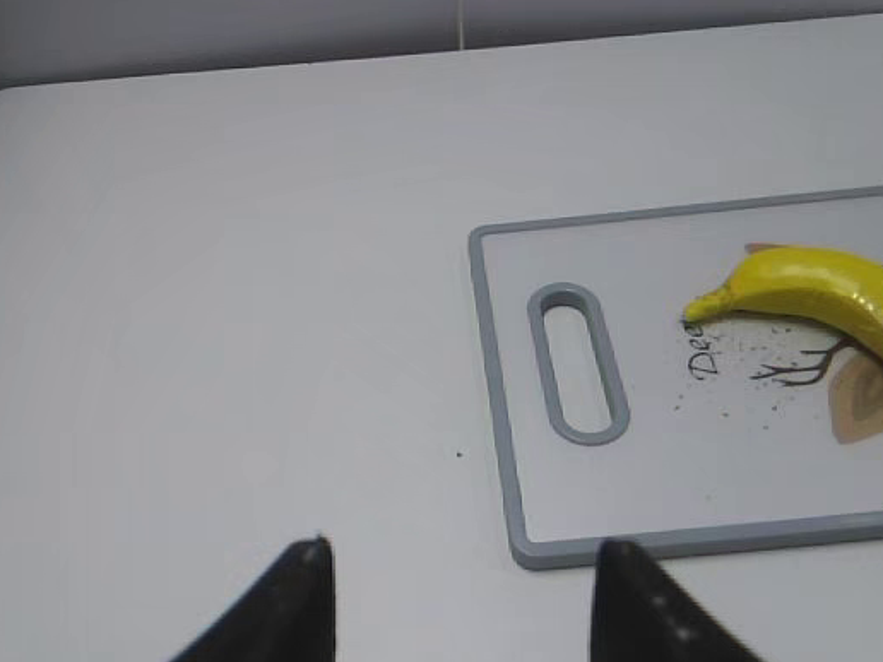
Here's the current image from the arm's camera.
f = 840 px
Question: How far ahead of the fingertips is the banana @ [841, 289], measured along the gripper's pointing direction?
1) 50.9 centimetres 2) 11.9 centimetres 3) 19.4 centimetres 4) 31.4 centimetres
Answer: 4

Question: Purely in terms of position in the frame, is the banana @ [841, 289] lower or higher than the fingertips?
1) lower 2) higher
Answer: 2

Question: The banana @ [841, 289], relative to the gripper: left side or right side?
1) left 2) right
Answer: 2

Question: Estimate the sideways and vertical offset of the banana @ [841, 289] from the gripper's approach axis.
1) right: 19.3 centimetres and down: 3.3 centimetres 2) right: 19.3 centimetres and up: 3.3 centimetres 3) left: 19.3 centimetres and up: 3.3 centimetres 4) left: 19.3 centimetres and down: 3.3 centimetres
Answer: 1

